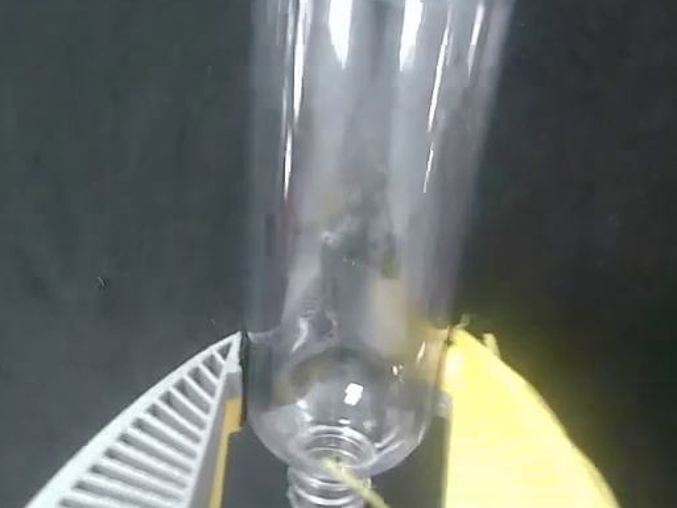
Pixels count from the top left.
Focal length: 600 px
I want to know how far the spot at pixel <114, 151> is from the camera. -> 8.2 inches.
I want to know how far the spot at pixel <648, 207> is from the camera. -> 7.0 inches.
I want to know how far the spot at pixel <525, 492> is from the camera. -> 3.4 inches.
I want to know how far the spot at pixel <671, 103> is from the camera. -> 7.1 inches.
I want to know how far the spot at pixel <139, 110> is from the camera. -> 8.2 inches.
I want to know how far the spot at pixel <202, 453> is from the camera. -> 3.7 inches.
